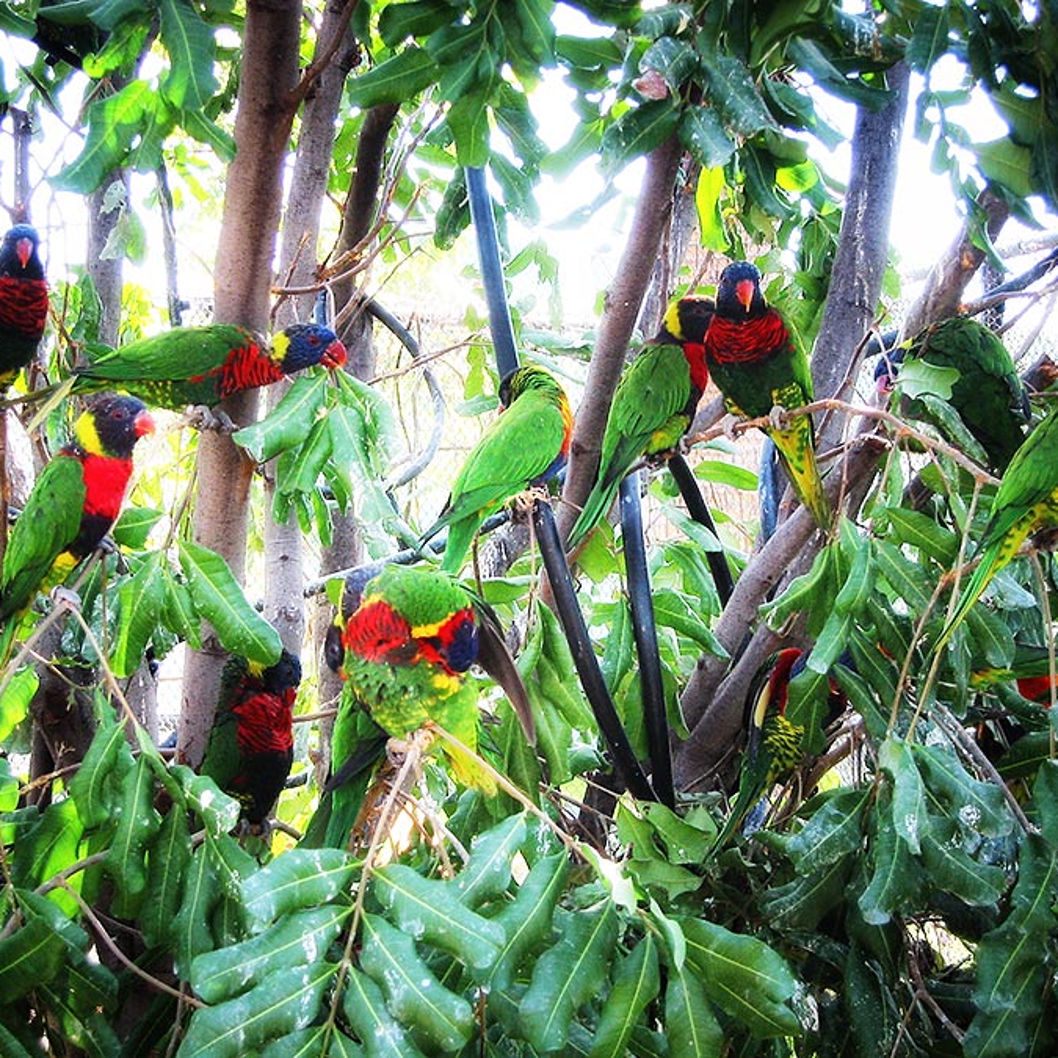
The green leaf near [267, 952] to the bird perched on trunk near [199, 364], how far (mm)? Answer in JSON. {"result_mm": 481}
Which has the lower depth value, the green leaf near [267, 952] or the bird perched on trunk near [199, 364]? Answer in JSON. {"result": "green leaf"}
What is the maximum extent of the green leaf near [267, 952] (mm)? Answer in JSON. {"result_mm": 92}
